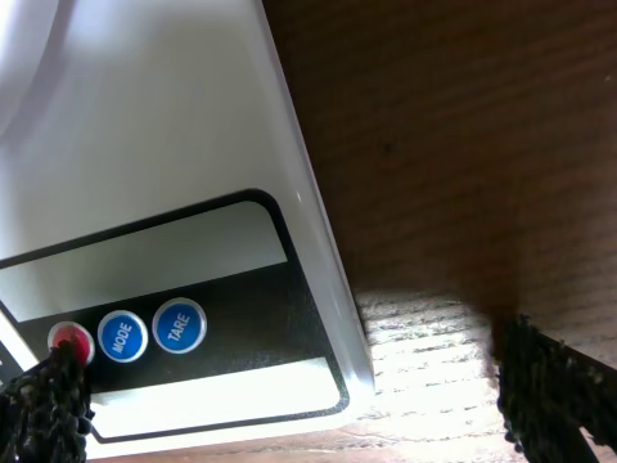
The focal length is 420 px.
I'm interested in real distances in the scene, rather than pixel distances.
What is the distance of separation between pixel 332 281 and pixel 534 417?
0.159 ft

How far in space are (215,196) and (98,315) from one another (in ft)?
0.132

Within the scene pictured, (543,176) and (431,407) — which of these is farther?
(431,407)

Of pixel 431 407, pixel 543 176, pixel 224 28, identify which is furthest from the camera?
pixel 431 407

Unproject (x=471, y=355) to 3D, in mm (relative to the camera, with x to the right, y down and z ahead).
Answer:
(39, 30, 103)

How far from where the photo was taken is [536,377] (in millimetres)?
83

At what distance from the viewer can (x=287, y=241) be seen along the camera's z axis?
0.077 meters

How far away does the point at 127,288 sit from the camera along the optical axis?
84 millimetres

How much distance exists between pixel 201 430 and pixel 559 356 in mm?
80

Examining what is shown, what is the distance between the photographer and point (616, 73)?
0.081 meters

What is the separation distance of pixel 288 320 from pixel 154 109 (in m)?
0.047

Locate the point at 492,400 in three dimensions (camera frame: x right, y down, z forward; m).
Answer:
(0.046, 0.042, 0.107)

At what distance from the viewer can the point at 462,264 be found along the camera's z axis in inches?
3.78

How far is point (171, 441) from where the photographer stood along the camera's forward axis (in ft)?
0.342

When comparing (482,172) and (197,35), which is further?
(482,172)

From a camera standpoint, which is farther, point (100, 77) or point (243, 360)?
point (243, 360)

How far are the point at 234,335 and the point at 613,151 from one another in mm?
84

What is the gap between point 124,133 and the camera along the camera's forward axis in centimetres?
7.2

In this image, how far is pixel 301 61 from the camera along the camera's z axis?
85 millimetres

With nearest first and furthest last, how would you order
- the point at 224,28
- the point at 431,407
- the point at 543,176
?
the point at 224,28
the point at 543,176
the point at 431,407

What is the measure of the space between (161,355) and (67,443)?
2.5 centimetres

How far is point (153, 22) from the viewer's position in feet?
0.215

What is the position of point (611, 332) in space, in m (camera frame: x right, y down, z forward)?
(0.068, 0.023, 0.098)
